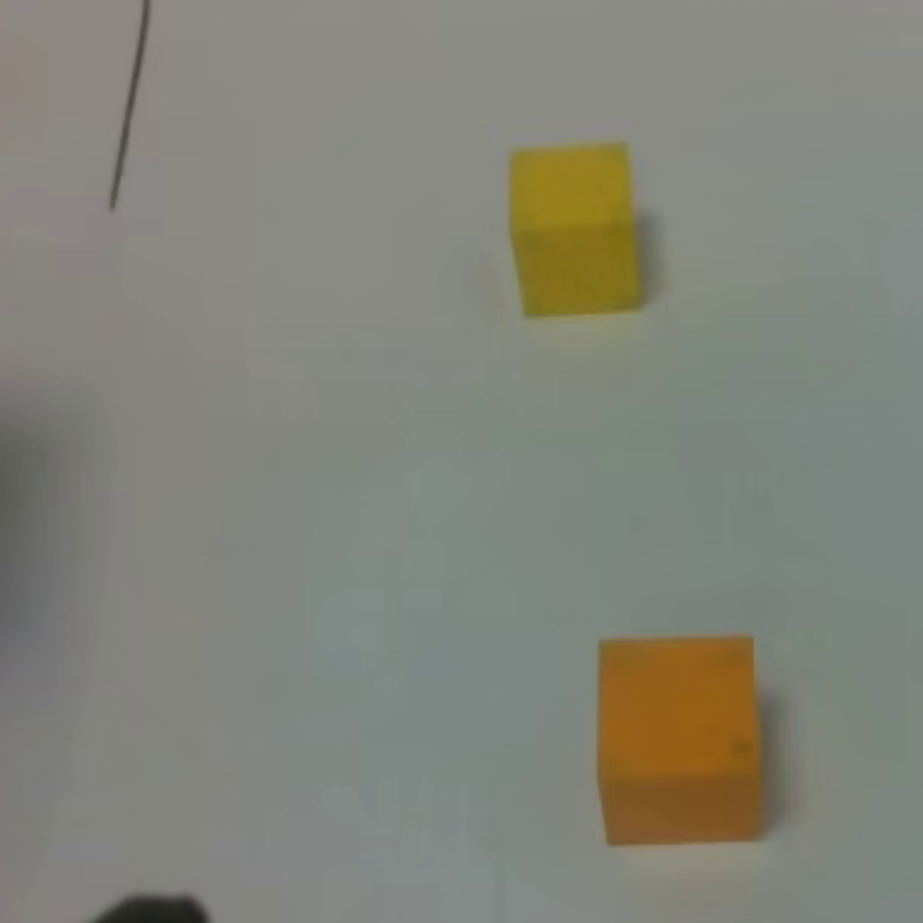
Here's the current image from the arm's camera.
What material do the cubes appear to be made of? The cubes appear to be made of painted wood or plastic.
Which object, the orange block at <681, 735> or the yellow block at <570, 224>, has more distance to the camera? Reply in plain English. Looks like the yellow block.
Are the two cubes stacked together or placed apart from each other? Placed apart
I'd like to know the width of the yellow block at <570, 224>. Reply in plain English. Around 1.6 in, I'd say.
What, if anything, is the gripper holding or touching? No object is visibly being held or touched by the gripper.
